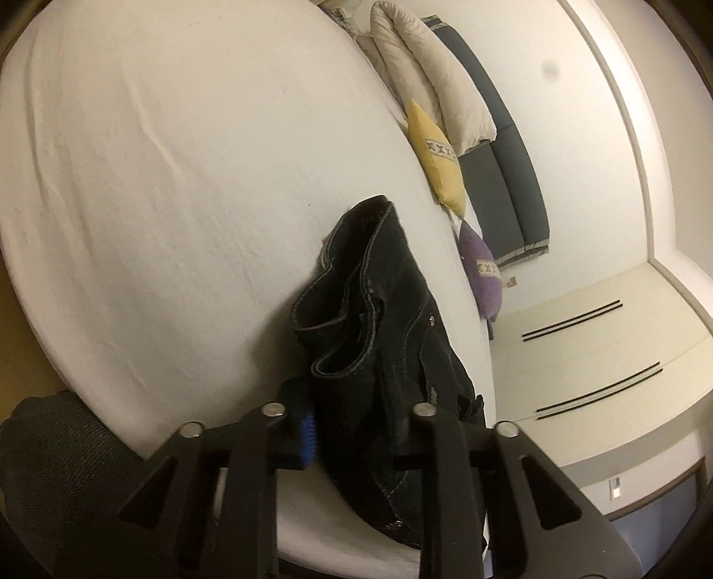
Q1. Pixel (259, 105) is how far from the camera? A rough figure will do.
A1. Around 17 cm.

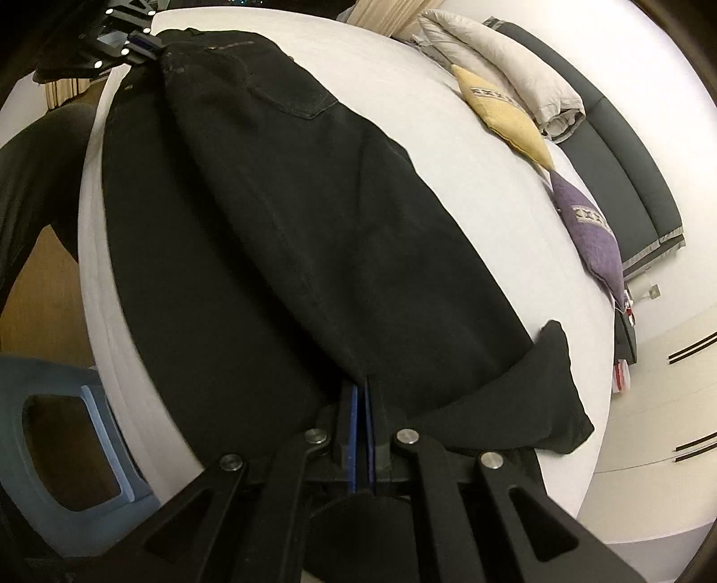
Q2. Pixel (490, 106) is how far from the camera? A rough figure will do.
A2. Around 67 cm.

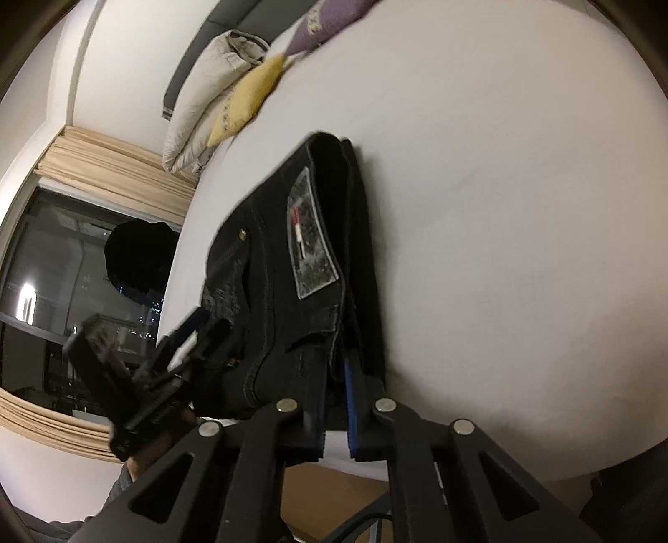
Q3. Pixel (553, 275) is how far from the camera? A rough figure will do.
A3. Around 10 cm.

